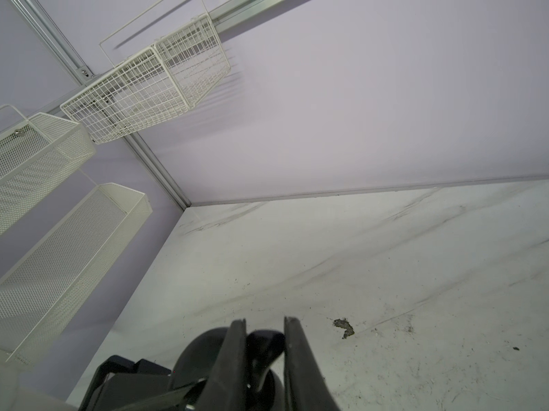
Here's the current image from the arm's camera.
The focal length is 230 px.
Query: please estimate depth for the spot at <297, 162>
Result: Approximately 55.4 cm.
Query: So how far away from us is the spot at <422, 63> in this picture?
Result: Approximately 36.0 cm.
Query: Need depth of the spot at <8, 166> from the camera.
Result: Approximately 40.3 cm.
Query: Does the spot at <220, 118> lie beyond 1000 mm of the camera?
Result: Nope.
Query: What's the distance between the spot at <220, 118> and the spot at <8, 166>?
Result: Approximately 40.8 cm.
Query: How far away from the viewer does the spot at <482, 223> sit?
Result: Approximately 39.7 cm.
